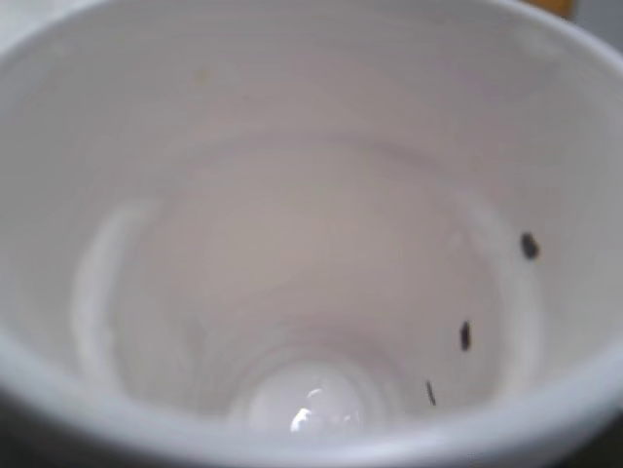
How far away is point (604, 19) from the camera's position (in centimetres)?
32.6
